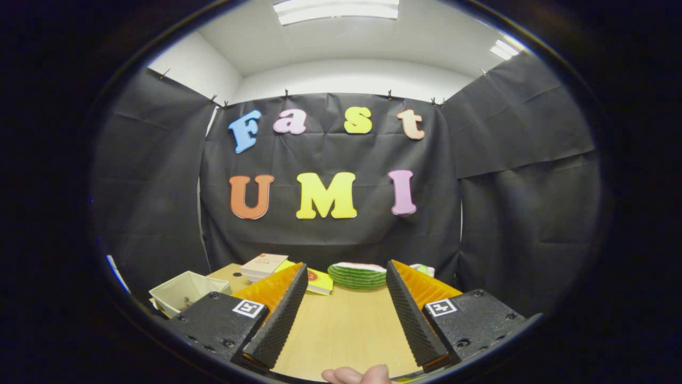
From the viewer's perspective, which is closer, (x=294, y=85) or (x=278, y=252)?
(x=278, y=252)

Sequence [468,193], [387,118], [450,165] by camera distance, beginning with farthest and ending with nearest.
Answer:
[387,118] > [450,165] > [468,193]

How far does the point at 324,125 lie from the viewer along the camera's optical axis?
1.100 meters

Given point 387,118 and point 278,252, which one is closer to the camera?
point 278,252

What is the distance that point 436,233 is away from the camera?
37.85 inches

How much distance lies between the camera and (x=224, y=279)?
63.3cm

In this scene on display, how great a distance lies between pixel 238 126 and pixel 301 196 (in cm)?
83.3

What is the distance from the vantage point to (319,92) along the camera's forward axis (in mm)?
1172

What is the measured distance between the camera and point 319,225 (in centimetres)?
98.9

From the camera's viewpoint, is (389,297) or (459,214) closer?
(389,297)

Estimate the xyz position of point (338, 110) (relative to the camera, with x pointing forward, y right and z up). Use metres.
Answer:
(1.116, -0.057, 0.699)

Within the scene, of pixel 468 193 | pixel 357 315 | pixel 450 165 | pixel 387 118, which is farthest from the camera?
pixel 387 118

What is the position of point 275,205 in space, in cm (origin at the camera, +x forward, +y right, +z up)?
(98.9, -42.9, -7.6)

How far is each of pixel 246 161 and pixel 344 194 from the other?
72.6 centimetres

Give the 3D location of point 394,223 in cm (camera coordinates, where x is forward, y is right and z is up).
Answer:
(100.8, 29.3, -20.3)

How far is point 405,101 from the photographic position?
1095 millimetres

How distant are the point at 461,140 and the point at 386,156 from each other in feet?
1.770

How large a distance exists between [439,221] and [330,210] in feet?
2.276

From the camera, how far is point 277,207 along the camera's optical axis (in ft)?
3.240

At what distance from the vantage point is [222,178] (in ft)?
3.179

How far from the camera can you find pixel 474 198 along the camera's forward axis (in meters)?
0.808

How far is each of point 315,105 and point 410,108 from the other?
2.377 feet

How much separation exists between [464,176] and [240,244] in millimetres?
1526
